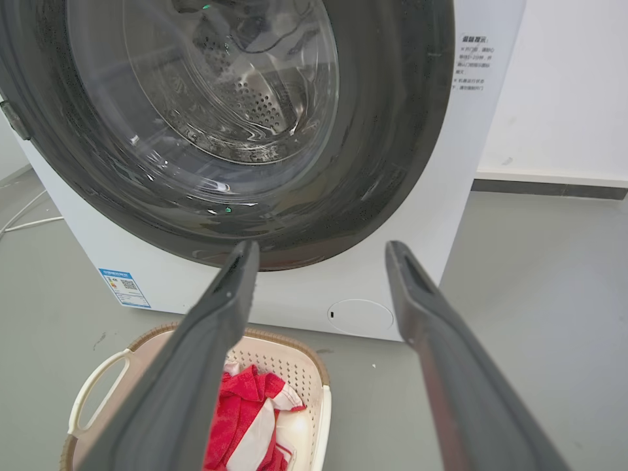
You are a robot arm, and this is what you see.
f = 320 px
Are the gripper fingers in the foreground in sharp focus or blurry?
Blurry

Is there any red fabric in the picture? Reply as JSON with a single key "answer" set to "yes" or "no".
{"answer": "yes"}

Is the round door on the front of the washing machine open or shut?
The washing machine's door is shut.

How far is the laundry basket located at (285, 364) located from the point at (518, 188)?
They're about 91.9 centimetres apart.

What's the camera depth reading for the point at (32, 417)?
That's 55.6 centimetres.

